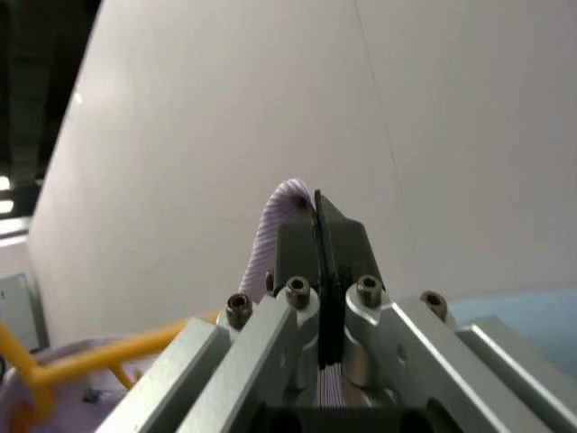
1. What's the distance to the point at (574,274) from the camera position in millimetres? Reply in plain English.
The camera is 457mm from the point at (574,274).
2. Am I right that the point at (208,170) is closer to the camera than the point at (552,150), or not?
no
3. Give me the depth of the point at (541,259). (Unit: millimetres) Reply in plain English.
Around 483mm.
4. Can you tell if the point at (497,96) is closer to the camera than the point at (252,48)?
yes
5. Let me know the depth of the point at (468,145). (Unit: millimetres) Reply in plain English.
That's 549mm.
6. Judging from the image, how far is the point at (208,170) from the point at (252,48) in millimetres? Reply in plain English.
roughly 382mm
